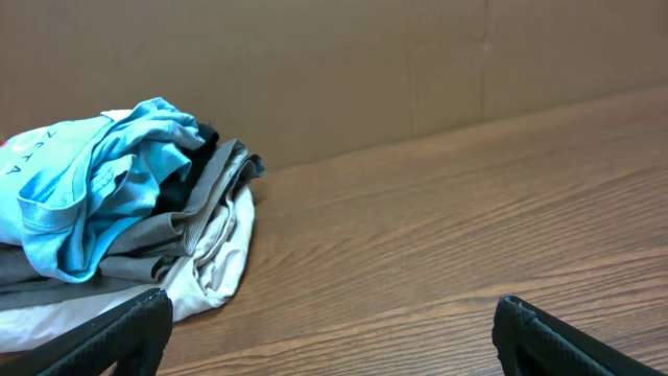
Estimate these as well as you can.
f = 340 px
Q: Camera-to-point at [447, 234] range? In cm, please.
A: 38.8 cm
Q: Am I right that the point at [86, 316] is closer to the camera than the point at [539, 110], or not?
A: Yes
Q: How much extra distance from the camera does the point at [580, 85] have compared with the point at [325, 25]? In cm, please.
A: 13.0 cm
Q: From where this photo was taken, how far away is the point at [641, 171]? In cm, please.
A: 43.0 cm
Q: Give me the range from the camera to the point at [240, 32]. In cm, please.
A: 51.7 cm
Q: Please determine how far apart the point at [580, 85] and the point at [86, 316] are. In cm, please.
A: 86.3 cm
